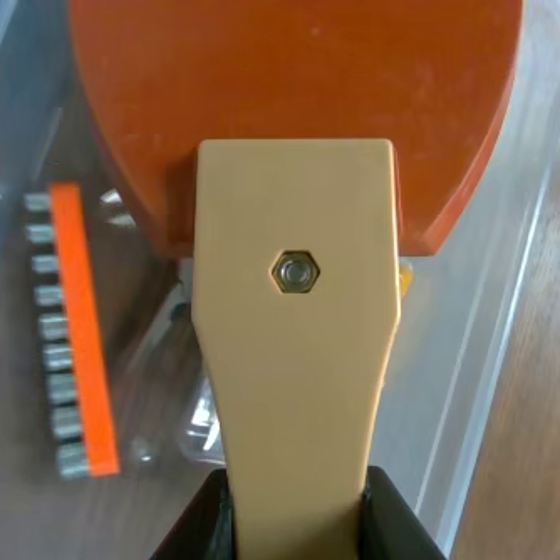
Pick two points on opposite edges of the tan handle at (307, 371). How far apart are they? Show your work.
Real size ≈ 2.7 cm
Endpoints: (208, 371), (384, 371)
Apparent size = 384 − 208 = 176 px
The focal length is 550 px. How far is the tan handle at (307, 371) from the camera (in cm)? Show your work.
Depth = focal length × real size ÷ apparent size = 550 × 2.7 ÷ 176 = 8.4 cm
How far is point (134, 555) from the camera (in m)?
0.244
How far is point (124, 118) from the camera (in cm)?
9.1
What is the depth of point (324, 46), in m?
0.092
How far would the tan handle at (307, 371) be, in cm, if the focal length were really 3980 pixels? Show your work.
Depth = focal length × real size ÷ apparent size = 3980 × 2.7 ÷ 176 = 61.1 cm
